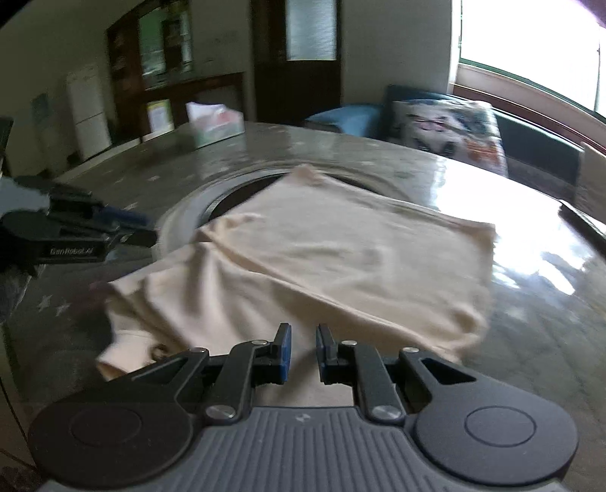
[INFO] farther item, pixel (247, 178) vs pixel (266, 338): pixel (247, 178)
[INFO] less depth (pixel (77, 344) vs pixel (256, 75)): pixel (77, 344)
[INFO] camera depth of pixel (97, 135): 3.058 metres
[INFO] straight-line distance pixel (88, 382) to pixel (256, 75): 2.670 metres
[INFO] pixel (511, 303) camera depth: 0.206 metres
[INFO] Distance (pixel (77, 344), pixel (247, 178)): 0.324 metres
